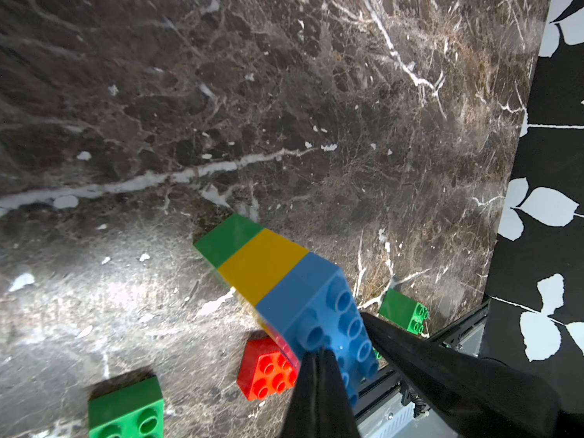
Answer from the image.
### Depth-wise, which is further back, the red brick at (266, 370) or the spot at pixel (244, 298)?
red brick at (266, 370)

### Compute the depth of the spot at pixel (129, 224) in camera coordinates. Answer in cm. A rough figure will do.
14

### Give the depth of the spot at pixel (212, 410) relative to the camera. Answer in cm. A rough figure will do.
20

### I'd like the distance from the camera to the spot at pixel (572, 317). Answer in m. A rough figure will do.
0.51

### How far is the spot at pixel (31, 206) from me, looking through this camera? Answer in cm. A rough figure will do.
12

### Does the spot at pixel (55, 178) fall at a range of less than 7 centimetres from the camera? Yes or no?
no

